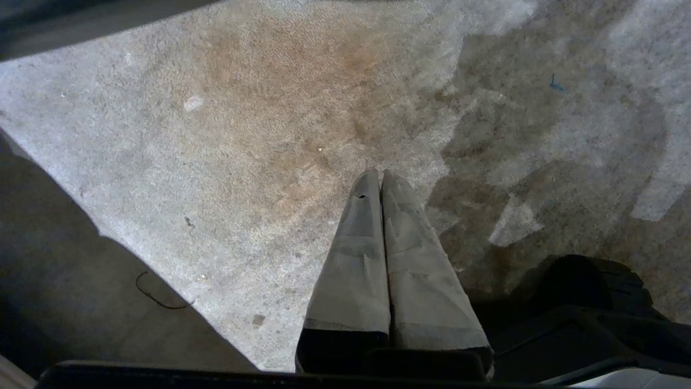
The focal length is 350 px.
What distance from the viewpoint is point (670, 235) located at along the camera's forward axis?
496 mm

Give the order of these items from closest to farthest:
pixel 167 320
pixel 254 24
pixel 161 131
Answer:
pixel 254 24 → pixel 161 131 → pixel 167 320

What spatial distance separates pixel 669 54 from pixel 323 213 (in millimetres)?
477

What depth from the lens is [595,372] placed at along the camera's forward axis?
26.9 cm

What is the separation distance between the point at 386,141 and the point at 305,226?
165 mm

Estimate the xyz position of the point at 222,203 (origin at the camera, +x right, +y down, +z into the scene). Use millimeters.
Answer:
(-173, 5, 496)

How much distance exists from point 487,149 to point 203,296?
18.46 inches

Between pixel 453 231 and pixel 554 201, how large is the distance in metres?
0.144

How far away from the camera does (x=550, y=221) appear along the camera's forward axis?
19.41 inches

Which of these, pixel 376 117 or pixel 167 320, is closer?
pixel 376 117

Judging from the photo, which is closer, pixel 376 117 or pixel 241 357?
pixel 376 117

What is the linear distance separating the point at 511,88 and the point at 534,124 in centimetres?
5.7

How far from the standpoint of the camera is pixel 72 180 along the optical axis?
49.3cm

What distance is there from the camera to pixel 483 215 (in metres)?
0.492

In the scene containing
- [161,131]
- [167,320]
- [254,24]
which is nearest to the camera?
[254,24]

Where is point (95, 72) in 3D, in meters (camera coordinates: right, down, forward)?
(-0.321, -0.165, 0.448)

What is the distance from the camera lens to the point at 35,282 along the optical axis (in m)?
0.547

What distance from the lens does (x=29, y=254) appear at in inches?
20.95

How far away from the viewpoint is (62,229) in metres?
0.517

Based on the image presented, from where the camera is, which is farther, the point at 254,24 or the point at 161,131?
the point at 161,131

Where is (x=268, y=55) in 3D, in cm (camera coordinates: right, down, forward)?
(-9.6, -18.2, 43.8)

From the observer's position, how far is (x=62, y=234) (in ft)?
1.703

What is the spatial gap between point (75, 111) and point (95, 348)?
38.7 cm
